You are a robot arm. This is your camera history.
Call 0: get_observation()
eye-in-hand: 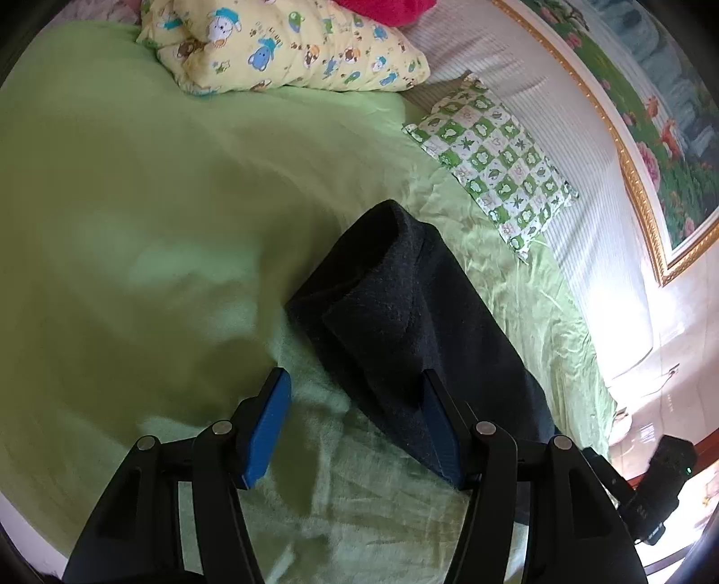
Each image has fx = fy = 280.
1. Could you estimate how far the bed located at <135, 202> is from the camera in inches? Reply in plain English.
I'd estimate 3.7 inches.
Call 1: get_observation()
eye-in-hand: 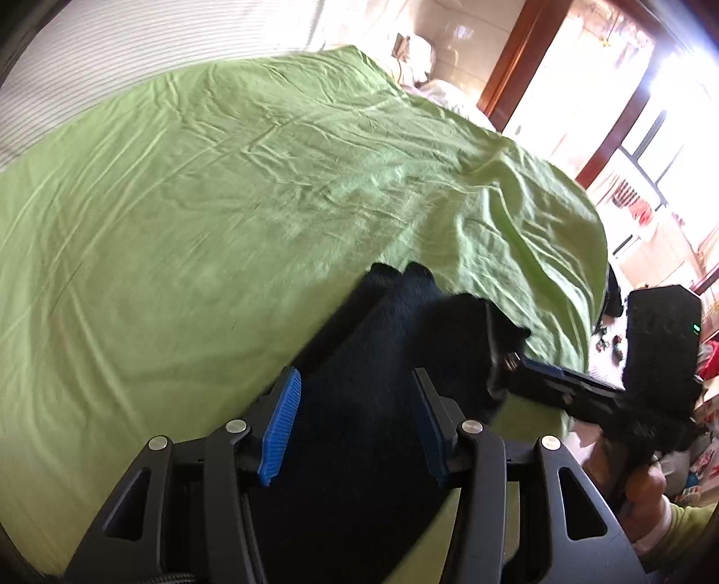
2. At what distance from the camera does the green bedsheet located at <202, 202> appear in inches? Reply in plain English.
Around 7.6 inches.
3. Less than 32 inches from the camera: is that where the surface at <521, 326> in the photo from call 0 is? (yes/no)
yes
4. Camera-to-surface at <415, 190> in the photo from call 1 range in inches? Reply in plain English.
Estimated at 10.2 inches.
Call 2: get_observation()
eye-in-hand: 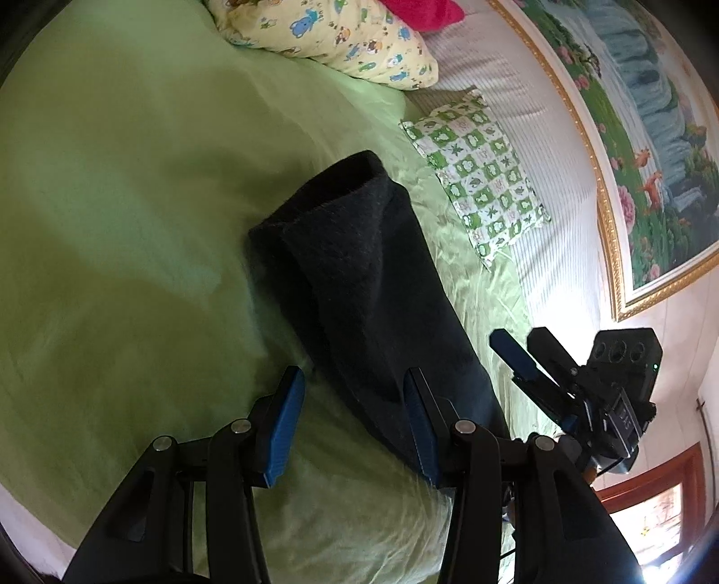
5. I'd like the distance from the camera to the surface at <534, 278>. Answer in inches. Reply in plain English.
Roughly 25.0 inches.
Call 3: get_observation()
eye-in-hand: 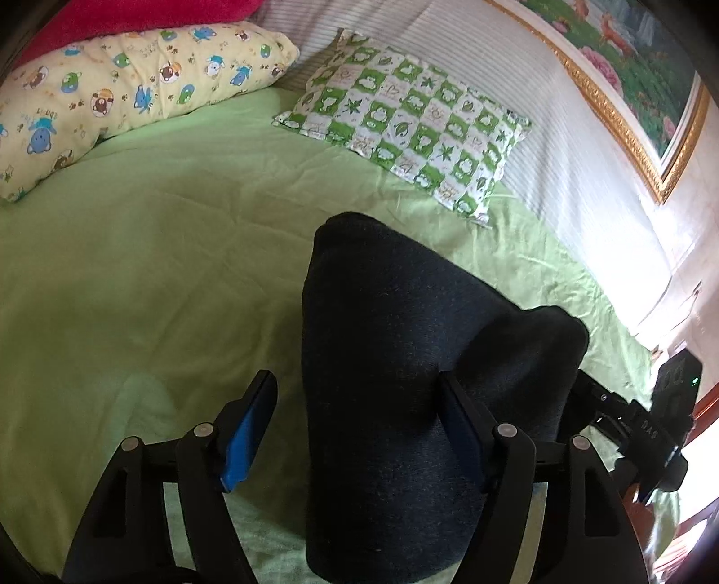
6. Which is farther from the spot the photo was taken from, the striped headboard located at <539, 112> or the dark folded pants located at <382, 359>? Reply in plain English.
the striped headboard
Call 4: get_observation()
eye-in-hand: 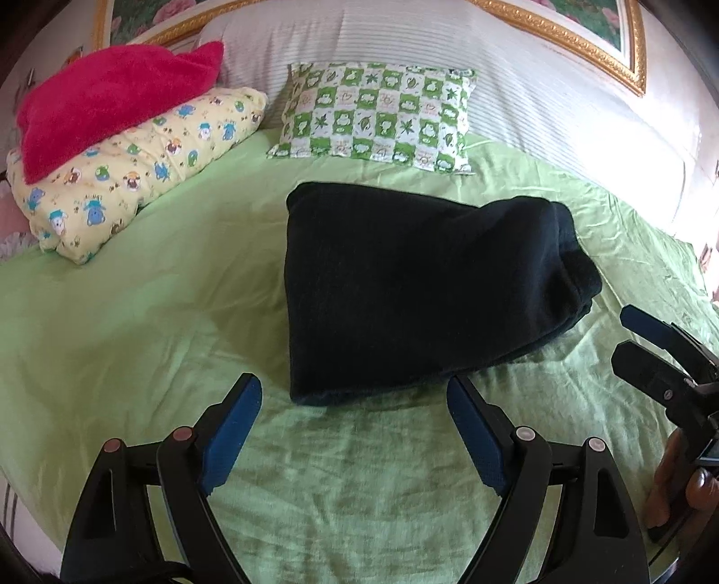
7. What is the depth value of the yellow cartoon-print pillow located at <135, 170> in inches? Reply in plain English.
About 10.4 inches.
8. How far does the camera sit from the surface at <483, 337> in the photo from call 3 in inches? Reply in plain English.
I'd estimate 5.3 inches.
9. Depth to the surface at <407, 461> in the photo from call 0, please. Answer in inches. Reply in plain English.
Its depth is about 5.4 inches.
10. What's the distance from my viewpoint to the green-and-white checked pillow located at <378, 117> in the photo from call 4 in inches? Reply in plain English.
It's 14.9 inches away.
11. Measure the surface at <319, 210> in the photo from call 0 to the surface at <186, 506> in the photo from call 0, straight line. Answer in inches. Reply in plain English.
It comes to 7.3 inches.
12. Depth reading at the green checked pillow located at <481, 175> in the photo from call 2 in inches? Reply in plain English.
Around 18.1 inches.
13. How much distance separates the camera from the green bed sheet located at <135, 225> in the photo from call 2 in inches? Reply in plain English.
2.9 inches.
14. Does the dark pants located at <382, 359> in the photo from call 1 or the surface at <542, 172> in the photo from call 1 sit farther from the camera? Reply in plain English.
The surface at <542, 172> in the photo from call 1 sits farther back.
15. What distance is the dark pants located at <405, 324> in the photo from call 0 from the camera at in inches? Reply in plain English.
The depth is 4.7 inches.
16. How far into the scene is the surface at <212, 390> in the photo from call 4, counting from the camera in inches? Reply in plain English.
Its depth is about 5.8 inches.
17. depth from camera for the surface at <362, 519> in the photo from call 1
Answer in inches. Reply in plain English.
Depth: 4.5 inches.
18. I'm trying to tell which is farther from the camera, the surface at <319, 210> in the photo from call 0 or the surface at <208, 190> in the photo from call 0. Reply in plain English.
The surface at <319, 210> in the photo from call 0, I'd say.
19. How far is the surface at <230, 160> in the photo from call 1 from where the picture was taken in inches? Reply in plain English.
Estimated at 8.7 inches.
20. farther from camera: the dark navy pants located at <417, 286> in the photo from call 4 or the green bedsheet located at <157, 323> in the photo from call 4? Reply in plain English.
The farther one is the green bedsheet.
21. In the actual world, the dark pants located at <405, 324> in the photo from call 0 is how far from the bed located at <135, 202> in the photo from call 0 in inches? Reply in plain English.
Just about 5.5 inches.
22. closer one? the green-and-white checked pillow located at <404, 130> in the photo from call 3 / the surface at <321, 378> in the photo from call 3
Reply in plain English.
The surface at <321, 378> in the photo from call 3 is closer to the camera.
